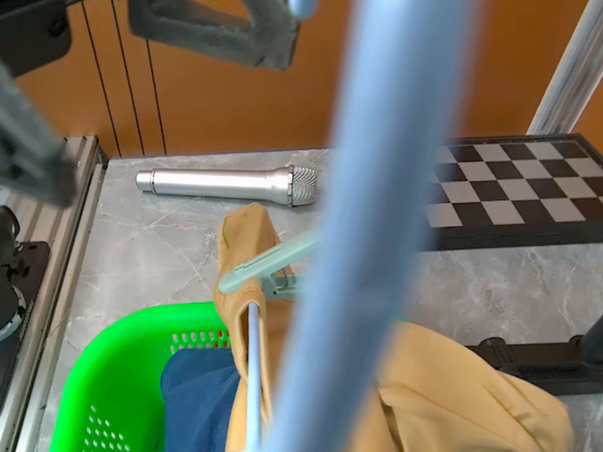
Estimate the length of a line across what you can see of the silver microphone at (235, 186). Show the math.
True size: about 23.3 cm
Edge pixels: (137, 186), (316, 186)
Size in the image = 316 - 137 = 179 px
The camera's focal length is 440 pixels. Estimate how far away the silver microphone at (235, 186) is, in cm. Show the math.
Distance from the camera = focal length * true size / size in the image = 440 * 23.3 / 179 = 57.3 cm
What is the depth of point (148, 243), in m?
0.528
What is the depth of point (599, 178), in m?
0.543
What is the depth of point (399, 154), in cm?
4.4
